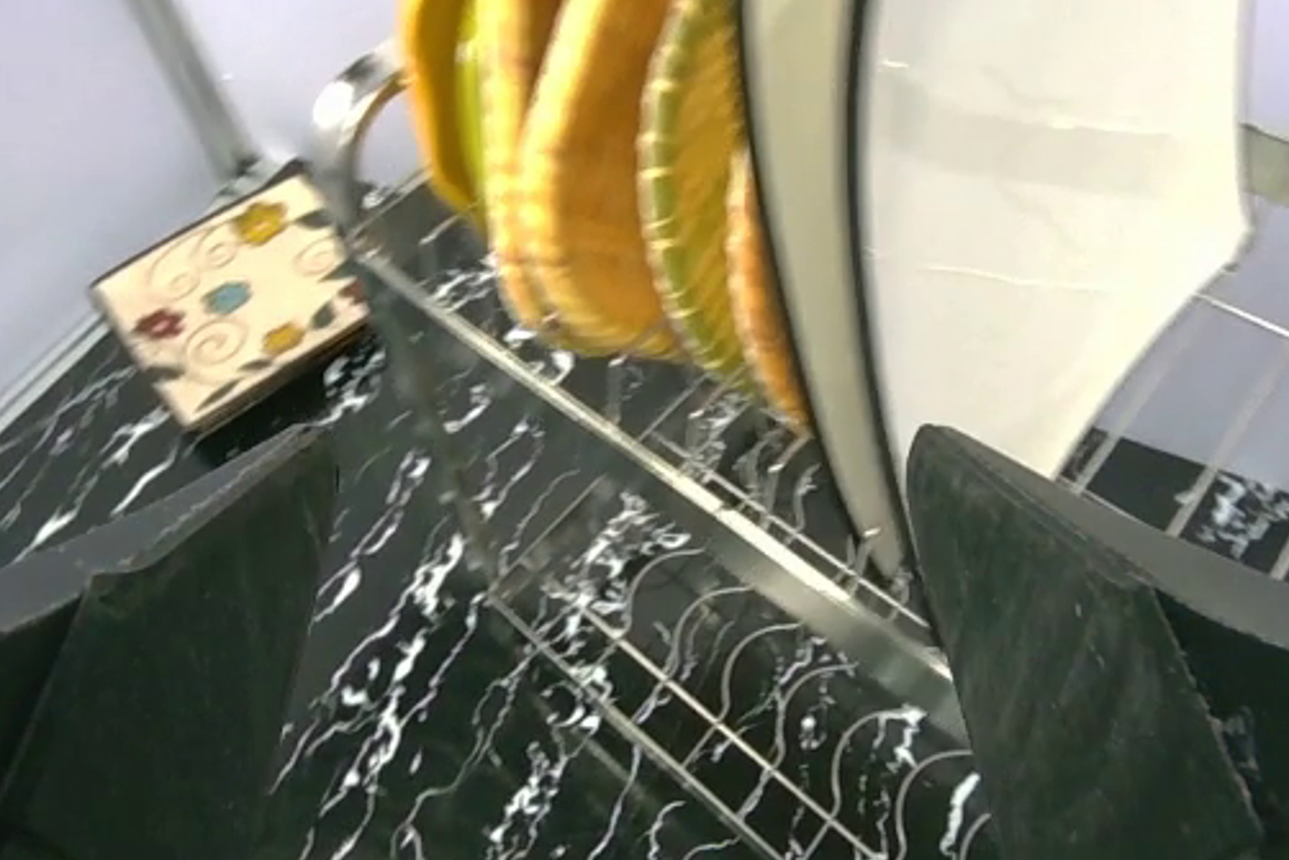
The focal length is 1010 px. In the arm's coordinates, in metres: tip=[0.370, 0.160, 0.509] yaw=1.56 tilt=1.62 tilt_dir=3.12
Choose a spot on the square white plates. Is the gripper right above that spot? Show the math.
Square white plates: at (1072, 129)
Going straight down, the gripper lands: below the image
Error right in the image ≈ 0.113 m
Error up in the image ≈ 0.123 m
Image right, in the arm's axes = (cos(yaw), sin(yaw)) = (cos(1.56), sin(1.56)) = (0.011, 1.000)
Image up, in the arm's axes = (-sin(yaw), cos(yaw)) = (-1.000, 0.011)
Move = error right * image right + error up * image up = 0.113 * (0.011, 1.000) + 0.123 * (-1.000, 0.011) = (-0.122, 0.114) m
Target = tip + move = (0.370, 0.160) + (-0.122, 0.114) = (0.248, 0.274) m
Distance to move = sqrt((-0.122)^2 + 0.114^2) = 0.167 m
Lined up (within 0.02 m)? 0.167 >= 0.02, so no
